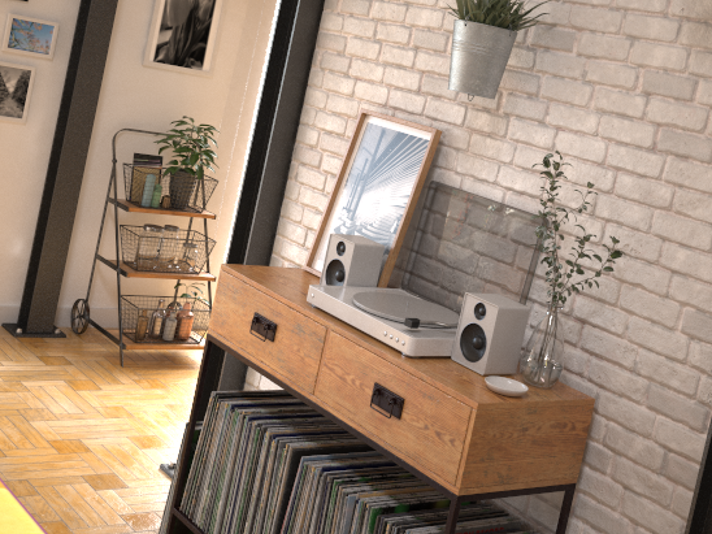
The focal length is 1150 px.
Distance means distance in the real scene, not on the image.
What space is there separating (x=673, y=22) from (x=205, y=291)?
4.10 metres

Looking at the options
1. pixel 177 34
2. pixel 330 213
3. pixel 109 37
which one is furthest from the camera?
pixel 177 34

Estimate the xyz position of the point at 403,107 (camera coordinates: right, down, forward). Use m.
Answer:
(0.16, -0.53, 3.80)

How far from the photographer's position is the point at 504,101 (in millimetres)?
3420

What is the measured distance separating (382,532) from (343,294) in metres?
0.70

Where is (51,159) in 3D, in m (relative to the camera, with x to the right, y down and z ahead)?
(-1.52, -0.54, 5.84)

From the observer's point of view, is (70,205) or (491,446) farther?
(70,205)

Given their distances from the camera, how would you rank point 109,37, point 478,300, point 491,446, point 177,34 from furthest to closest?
point 177,34 > point 109,37 > point 478,300 > point 491,446

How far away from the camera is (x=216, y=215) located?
611cm

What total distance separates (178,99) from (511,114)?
3172 mm

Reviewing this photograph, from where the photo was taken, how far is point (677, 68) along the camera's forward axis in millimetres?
2914

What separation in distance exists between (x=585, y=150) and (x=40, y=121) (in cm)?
347

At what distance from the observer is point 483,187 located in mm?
3474

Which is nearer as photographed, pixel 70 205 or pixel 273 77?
pixel 273 77

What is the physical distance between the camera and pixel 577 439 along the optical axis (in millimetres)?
3056

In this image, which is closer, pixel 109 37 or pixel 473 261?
pixel 473 261

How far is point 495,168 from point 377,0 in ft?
2.89

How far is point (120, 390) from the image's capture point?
5381 mm

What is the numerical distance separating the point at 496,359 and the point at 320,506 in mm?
674

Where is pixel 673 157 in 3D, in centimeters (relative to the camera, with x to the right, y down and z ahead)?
(82, -28, 292)

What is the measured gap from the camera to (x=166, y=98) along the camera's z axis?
6154mm

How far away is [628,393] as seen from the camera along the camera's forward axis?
3010mm

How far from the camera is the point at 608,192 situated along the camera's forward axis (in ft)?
10.1
